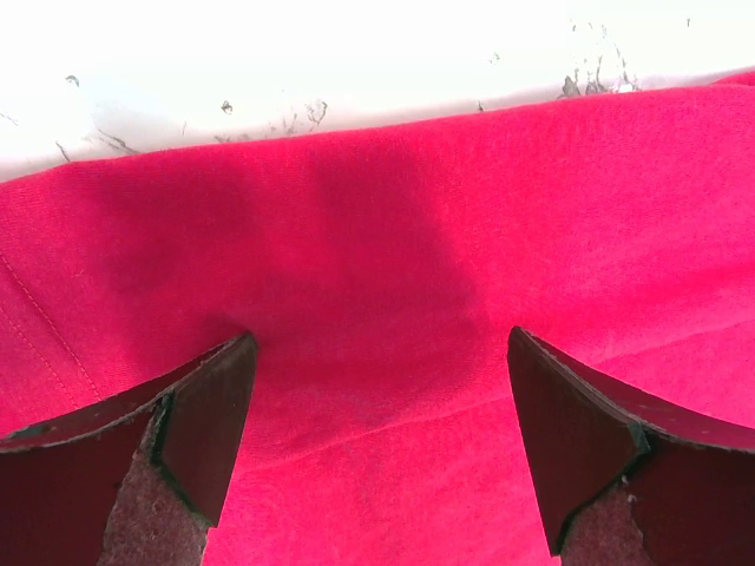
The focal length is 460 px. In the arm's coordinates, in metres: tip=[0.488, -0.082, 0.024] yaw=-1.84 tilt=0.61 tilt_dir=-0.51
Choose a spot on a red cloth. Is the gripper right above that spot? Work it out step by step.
Red cloth: at (381, 256)
Spot straight below the gripper: (377, 337)
Gap right in the image ≈ 0.002 m
Gap up in the image ≈ 0.027 m
Image right, in the arm's axes = (cos(yaw), sin(yaw)) = (cos(-1.84), sin(-1.84)) = (-0.266, -0.964)
Image up, in the arm's axes = (-sin(yaw), cos(yaw)) = (0.964, -0.266)
Move = gap right × image right + gap up × image up = 0.002 × (-0.266, -0.964) + 0.027 × (0.964, -0.266) = (0.025, -0.009) m
New position = tip + move = (0.488, -0.082) + (0.025, -0.009) = (0.513, -0.091) m
Length of the move = √(0.025² + (-0.009)²) = 0.027 m
Lined up (within 0.02 m)? 0.027 ≥ 0.02, so no
